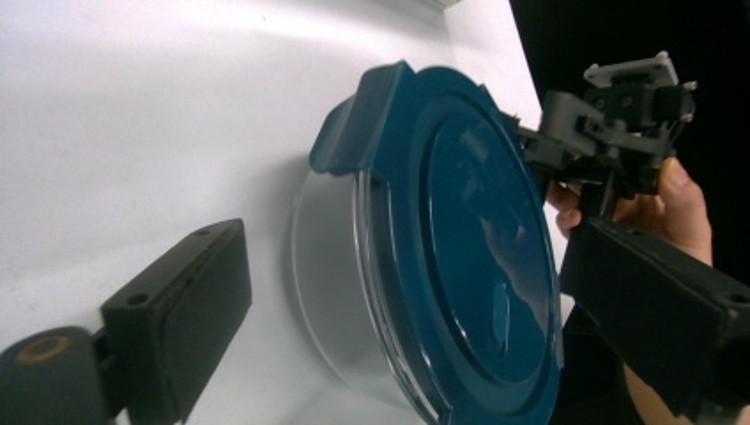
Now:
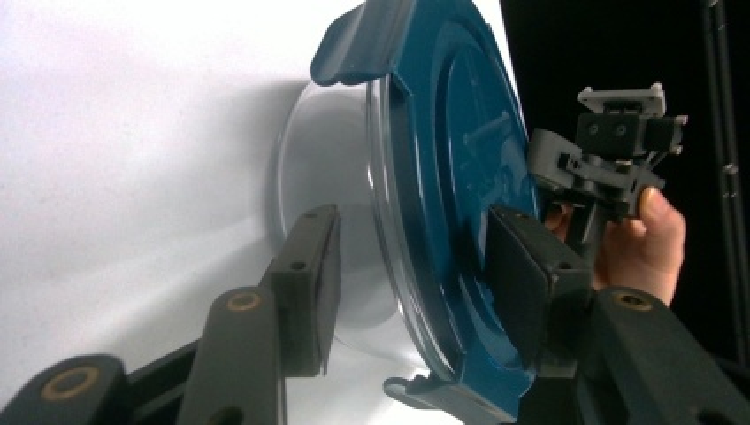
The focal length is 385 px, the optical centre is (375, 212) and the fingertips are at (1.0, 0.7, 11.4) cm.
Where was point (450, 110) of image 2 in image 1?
[432, 177]
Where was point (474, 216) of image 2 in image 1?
[461, 274]
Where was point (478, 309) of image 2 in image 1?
[471, 362]
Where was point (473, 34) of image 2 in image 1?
[462, 98]
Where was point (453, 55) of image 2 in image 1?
[440, 125]
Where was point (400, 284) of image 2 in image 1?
[388, 343]
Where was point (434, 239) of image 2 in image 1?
[416, 307]
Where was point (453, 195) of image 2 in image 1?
[434, 255]
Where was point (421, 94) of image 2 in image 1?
[400, 175]
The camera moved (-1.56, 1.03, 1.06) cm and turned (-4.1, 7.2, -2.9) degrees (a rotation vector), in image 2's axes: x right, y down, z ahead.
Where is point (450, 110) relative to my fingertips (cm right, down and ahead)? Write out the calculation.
In image 1: (432, 177)
Lens distortion: small
With the camera's turn undone = (432, 177) rotated by (4.1, -7.2, 2.9) degrees = (386, 151)
Disparity in x = 386 − 450 = -64 px
Pixels from centre = 386 − 375 = 11 px
Depth = (focal length × move right − pixels from centre × move ahead) ÷ disparity = (385 × (-1.56) − 11 × 1.06) ÷ (-64) = (-600.6 − 11.66) ÷ (-64) = -612.26 ÷ (-64) = 9.6 cm
Right of the camera = (x − centre x) × depth ÷ focal length = (450 − 375) × 9.6 ÷ 385 = 1.9 cm
Down from the camera = (y − centre y) × depth ÷ focal length = (110 − 212) × 9.6 ÷ 385 = -2.5 cm
From the fingertips = (right, down, depth) − fingertips = (1.9, -2.5, 9.6) − (1.0, 0.7, 11.4) = (0.9, -3.2, -1.8) cm
Between the fingers? no
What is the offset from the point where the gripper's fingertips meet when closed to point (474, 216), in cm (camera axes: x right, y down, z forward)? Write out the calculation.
In image 1: (461, 274)
Lens distortion: small
With the camera's turn undone = (461, 274) rotated by (4.1, -7.2, 2.9) degrees = (408, 248)
Disparity in x = 408 − 474 = -66 px
Pixels from centre = 408 − 375 = 33 px
Depth = (focal length × move right − pixels from centre × move ahead) ÷ disparity = (385 × (-1.56) − 33 × 1.06) ÷ (-66) = (-600.6 − 34.98) ÷ (-66) = -635.58 ÷ (-66) = 9.6 cm
Right of the camera = (x − centre x) × depth ÷ focal length = (474 − 375) × 9.6 ÷ 385 = 2.5 cm
Down from the camera = (y − centre y) × depth ÷ focal length = (216 − 212) × 9.6 ÷ 385 = 0.1 cm
From the fingertips = (right, down, depth) − fingertips = (2.5, 0.1, 9.6) − (1.0, 0.7, 11.4) = (1.5, -0.6, -1.8) cm
Between the fingers? maybe
